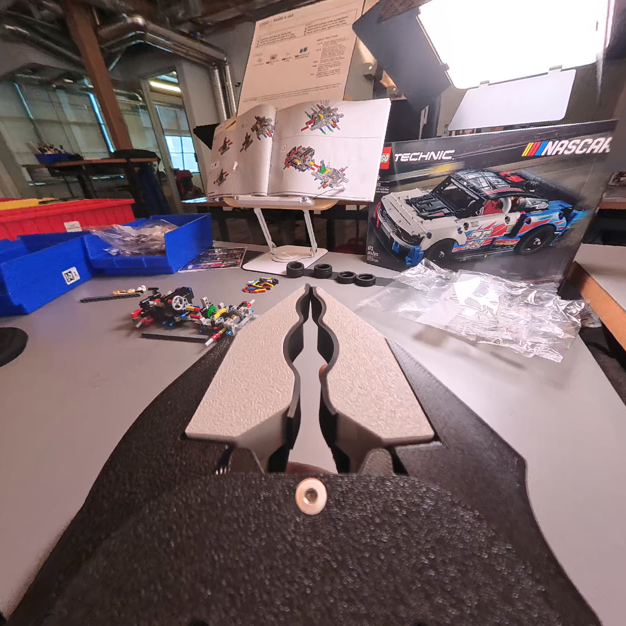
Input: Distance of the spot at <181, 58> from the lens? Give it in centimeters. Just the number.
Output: 417.1
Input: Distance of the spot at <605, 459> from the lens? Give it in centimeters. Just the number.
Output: 22.6
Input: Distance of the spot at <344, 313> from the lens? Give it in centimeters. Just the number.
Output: 10.9
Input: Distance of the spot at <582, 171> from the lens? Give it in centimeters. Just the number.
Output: 35.7
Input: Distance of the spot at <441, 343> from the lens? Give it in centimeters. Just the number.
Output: 38.0
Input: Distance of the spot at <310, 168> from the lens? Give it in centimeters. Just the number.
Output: 56.6
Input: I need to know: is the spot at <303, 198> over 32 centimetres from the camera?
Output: Yes
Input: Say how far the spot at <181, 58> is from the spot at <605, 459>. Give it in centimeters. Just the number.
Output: 620.2
